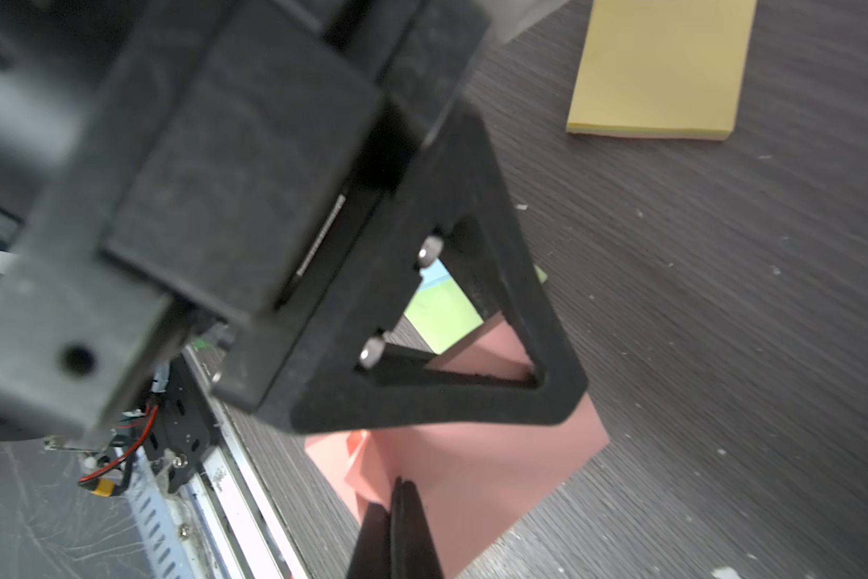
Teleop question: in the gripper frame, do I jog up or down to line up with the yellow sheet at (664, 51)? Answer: Up.
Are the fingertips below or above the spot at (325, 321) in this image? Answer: Below.
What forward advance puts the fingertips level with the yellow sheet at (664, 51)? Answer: 16.1 centimetres.
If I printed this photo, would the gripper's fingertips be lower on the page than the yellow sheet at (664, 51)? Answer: Yes.
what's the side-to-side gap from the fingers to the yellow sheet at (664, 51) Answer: Right: 14.1 centimetres.
